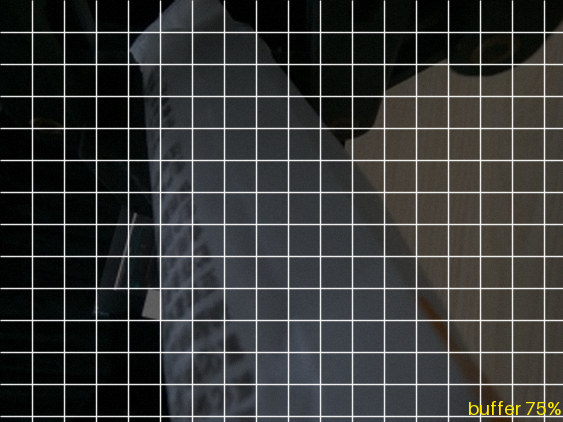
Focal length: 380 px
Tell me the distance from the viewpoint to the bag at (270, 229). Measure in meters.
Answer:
It's about 0.05 m away.
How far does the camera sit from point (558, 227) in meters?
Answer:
Roughly 0.20 m.
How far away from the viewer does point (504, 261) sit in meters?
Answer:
The depth is 0.23 m.
